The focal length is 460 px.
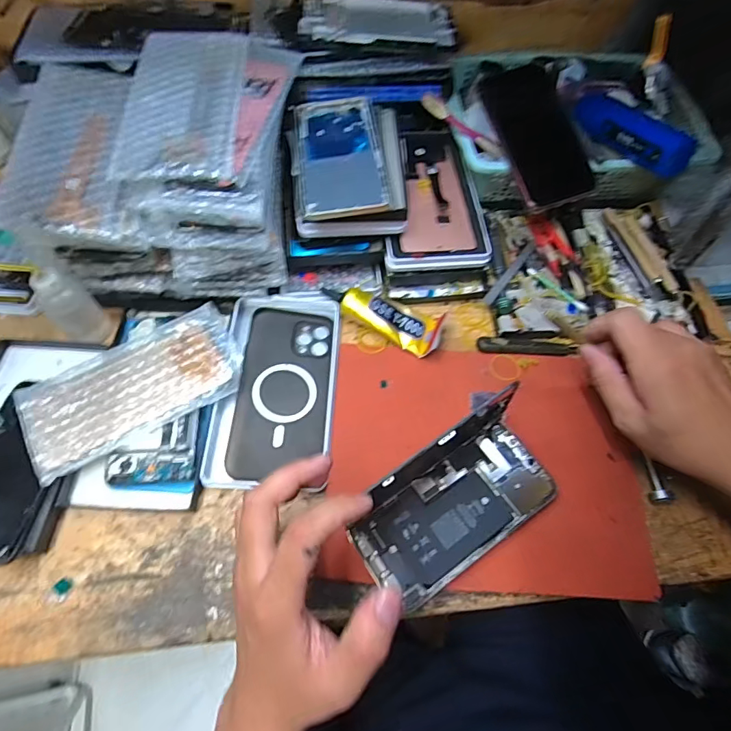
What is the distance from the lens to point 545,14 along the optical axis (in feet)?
1.625

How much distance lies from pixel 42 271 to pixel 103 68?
0.632 ft

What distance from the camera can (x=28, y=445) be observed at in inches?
14.03

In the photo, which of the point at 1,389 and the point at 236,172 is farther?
the point at 1,389

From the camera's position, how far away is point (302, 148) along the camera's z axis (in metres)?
0.433

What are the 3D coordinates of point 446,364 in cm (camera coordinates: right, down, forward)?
(7.5, -0.1, 42.6)

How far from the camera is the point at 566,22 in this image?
502 millimetres

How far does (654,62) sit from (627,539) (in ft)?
1.649

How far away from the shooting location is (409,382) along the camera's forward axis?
0.417 meters

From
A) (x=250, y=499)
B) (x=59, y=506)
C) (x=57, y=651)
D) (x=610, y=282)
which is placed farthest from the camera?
(x=610, y=282)

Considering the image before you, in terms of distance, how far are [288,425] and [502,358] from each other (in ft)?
0.669

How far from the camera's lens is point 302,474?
0.918ft

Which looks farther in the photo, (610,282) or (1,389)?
(610,282)

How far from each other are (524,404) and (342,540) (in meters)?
0.197

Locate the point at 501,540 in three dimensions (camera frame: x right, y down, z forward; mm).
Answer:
(104, 133, 351)

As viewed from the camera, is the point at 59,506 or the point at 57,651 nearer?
the point at 57,651

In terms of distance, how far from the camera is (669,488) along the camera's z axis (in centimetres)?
37.3

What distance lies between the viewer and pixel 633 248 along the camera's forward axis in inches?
18.89

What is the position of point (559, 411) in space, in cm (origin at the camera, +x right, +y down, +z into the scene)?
(17.1, 4.0, 40.5)

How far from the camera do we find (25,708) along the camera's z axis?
2.796ft

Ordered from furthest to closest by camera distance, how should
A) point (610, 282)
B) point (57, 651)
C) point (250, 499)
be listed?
point (610, 282), point (57, 651), point (250, 499)

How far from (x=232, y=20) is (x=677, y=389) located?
1.639 feet

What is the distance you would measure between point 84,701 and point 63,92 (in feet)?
3.312
